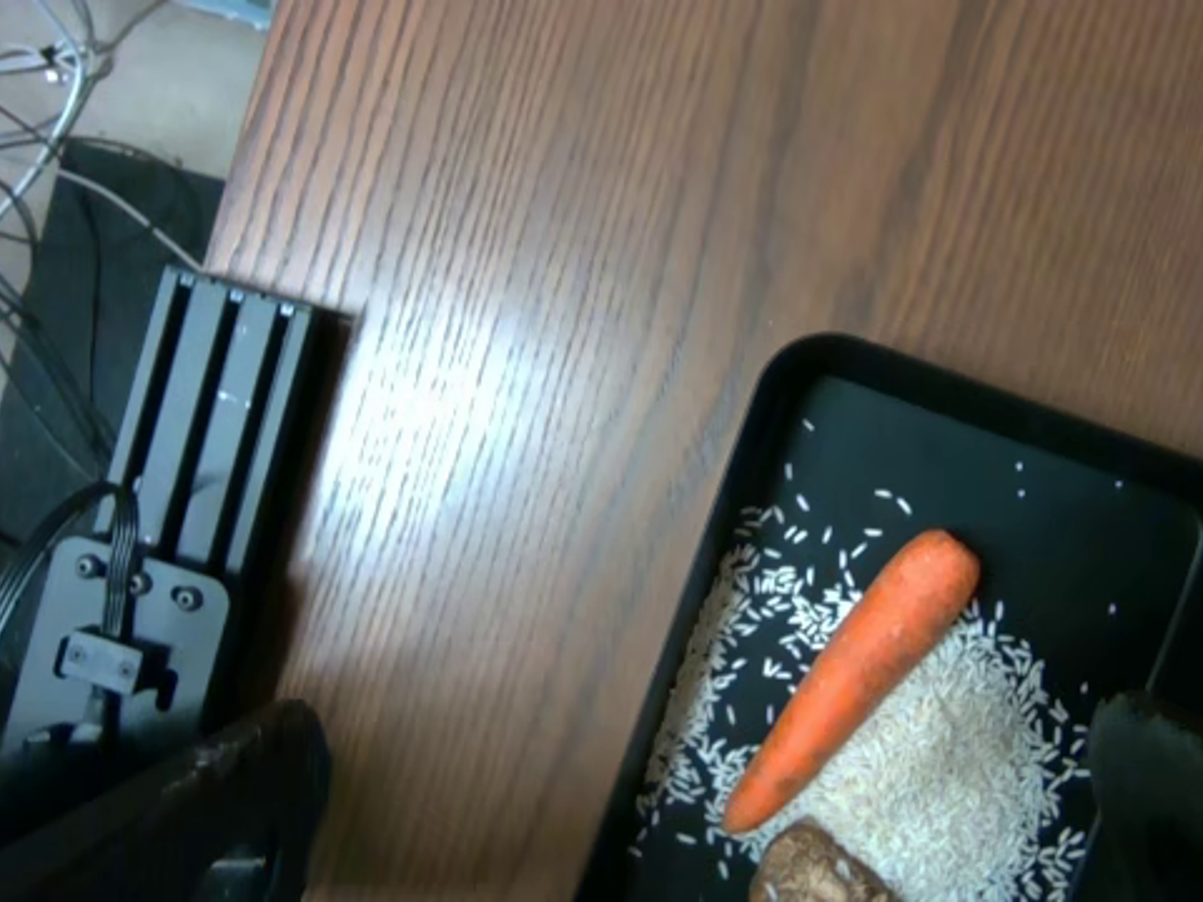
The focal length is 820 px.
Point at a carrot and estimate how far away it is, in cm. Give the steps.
Location: (895, 625)
Opposite edges: (731, 830), (960, 544)
Apparent size = √((960 - 731)² + (830 - 544)²) = 366 px
Physical size ≈ 13.5 cm
Depth = focal length · physical size / apparent size = 820 · 13.5 / 366 = 30.2 cm
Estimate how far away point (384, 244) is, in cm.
31.2
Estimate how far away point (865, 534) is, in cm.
30.3
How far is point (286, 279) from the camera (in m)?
0.31
